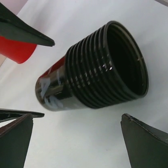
Determine the left-right offset of the red plastic cup at (x=7, y=45) from the fingertips. Tell me briefly. From here, 169 millimeters left.
Approach-axis distance from fingertips to the red plastic cup at (x=7, y=45), please. Tell me briefly. Estimated 261 millimeters.
